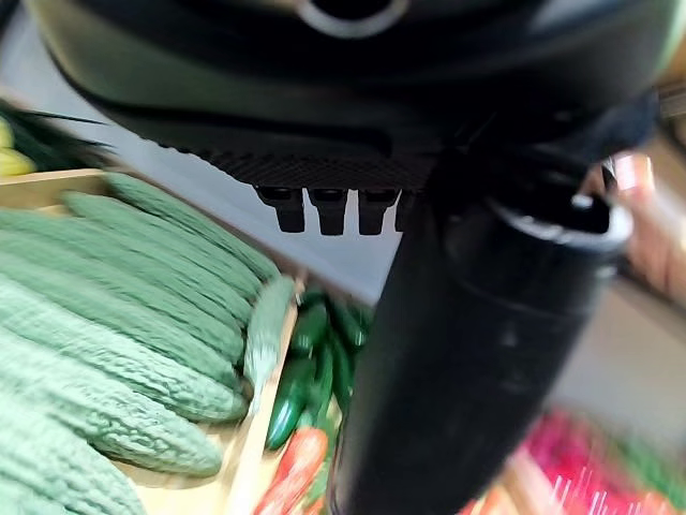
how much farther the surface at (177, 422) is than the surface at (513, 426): 0.20 meters
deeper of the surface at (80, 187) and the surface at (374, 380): the surface at (80, 187)
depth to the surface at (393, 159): 0.06 meters
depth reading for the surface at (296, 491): 0.26 meters
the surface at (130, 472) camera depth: 0.22 meters
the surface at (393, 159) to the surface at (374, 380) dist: 0.04 meters
